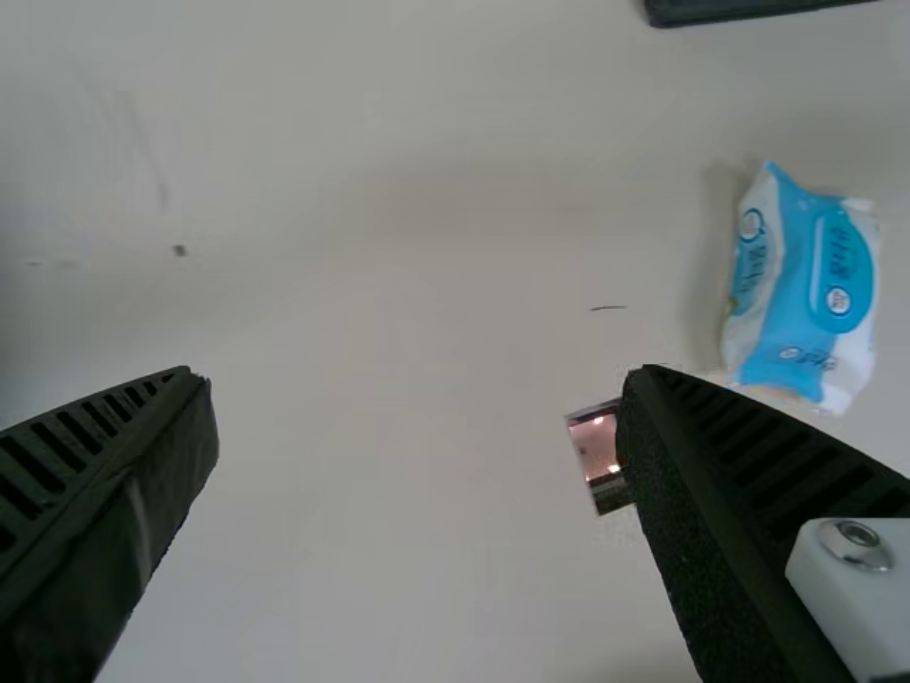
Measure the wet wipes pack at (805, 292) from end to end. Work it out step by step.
Physical span ~ 12.3 cm
Edge pixels: (791, 394), (819, 196)
Span in pixels = sqrt((819 - 791)**2 + (394 - 196)**2) = 200 px
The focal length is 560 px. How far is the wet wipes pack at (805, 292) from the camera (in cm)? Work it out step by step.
Distance = focal length * physical span / span in pixels = 560 * 12.3 / 200 = 34.4 cm
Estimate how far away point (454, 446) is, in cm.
31.4
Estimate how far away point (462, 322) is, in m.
0.33
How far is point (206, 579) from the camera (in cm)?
27.7
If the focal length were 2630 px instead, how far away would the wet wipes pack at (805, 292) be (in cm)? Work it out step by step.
Distance = focal length * physical span / span in pixels = 2630 * 12.3 / 200 = 161.7 cm
